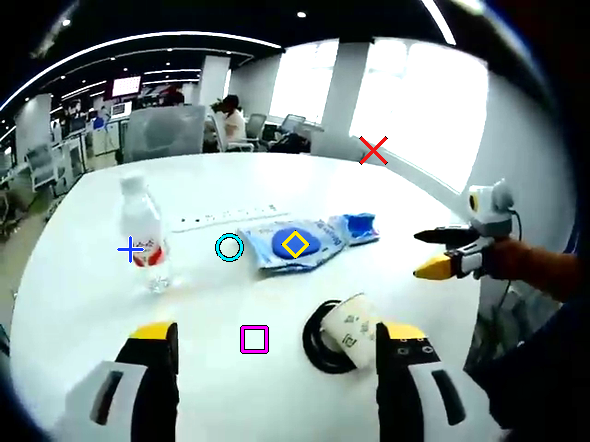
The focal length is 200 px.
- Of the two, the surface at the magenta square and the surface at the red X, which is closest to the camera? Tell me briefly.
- Looks like the surface at the magenta square.
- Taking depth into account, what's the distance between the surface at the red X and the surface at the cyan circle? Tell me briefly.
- Estimated: 259.5 cm.
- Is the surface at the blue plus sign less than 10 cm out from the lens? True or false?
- False.
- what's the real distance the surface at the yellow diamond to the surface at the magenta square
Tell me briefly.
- I get 20.2 cm.
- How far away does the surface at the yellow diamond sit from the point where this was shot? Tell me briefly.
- The camera is 38.3 cm from the surface at the yellow diamond.
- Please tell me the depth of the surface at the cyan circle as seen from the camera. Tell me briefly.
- The camera is 36.5 cm from the surface at the cyan circle.
